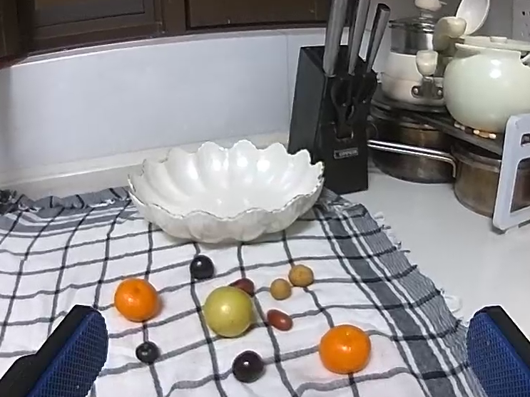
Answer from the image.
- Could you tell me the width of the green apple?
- 1.8 inches
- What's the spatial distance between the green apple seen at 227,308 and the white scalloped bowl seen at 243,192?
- 12.9 inches
